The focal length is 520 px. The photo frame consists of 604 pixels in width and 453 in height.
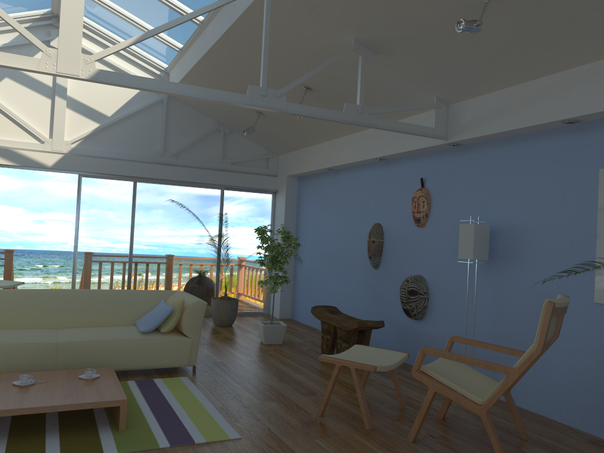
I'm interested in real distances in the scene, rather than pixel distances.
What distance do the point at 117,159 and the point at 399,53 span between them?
15.0 feet

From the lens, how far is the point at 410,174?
5611mm

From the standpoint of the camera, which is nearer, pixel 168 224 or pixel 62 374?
pixel 62 374

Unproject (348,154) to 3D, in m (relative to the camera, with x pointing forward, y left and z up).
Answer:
(6.42, -0.57, 0.88)

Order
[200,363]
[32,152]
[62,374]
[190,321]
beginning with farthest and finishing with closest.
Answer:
[32,152], [200,363], [190,321], [62,374]

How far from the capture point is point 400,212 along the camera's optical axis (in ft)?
18.8

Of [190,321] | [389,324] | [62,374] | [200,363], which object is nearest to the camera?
[62,374]

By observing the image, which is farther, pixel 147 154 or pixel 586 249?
pixel 147 154

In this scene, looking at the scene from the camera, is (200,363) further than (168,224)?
No

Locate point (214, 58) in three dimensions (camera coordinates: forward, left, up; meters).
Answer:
(5.83, 0.97, 1.88)

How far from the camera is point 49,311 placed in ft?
15.5

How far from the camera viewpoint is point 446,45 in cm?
400

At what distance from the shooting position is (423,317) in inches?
208

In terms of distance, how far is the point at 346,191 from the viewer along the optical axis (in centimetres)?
680

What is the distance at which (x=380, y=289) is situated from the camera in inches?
236

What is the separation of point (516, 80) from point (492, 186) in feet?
3.04

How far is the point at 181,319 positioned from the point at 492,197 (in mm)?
2941

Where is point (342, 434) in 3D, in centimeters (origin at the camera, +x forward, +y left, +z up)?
(339, -27, -135)

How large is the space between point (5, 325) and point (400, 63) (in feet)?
13.5

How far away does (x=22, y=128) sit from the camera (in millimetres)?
6844

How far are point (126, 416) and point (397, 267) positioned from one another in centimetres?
337

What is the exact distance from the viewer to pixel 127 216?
7.39 metres

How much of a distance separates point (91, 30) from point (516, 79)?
575 cm
